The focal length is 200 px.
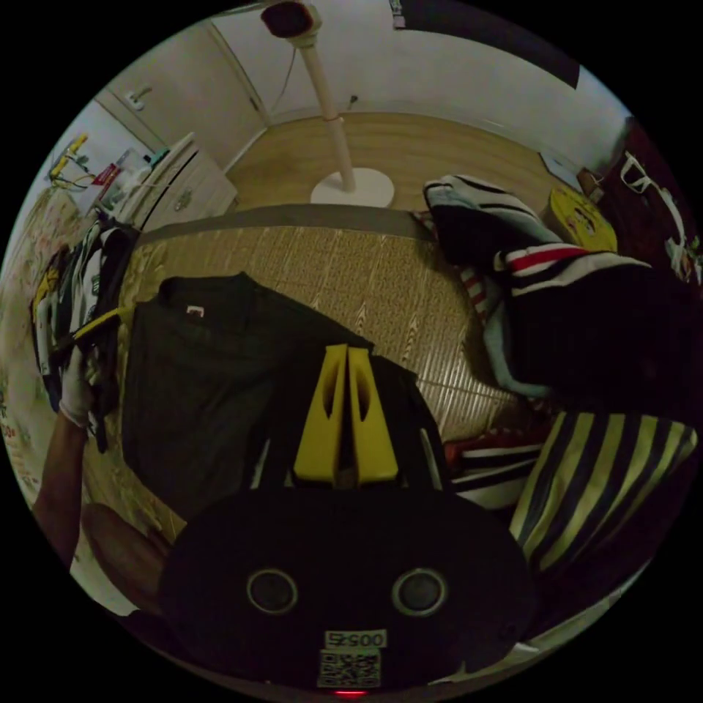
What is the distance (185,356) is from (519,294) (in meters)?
0.374

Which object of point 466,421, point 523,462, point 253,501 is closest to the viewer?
point 253,501

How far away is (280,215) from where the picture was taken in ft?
0.752

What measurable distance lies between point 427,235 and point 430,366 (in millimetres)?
143

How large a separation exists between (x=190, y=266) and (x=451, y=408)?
1.363ft

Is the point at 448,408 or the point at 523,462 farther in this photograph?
the point at 448,408

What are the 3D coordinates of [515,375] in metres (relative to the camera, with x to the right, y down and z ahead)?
(0.141, 0.016, 0.144)

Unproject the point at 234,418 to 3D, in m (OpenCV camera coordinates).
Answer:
(-0.137, 0.072, 0.207)

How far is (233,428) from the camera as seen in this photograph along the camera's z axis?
20.6 centimetres

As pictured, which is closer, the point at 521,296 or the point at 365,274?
the point at 521,296

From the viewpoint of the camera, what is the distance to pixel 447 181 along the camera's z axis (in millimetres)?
154

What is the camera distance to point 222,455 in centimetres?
20.5

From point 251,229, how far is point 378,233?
178 millimetres

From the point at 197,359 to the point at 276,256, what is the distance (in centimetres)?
16.6

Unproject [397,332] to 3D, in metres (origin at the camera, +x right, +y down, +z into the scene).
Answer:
(0.042, -0.023, 0.192)

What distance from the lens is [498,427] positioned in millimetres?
170

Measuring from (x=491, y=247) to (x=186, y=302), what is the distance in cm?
38.0

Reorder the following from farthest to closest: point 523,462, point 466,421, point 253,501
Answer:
point 466,421 → point 523,462 → point 253,501

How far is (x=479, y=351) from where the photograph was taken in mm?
179

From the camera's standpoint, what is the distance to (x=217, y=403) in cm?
21.2

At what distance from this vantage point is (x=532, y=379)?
0.137 metres

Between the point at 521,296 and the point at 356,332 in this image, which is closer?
the point at 521,296

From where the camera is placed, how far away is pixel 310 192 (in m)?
0.781
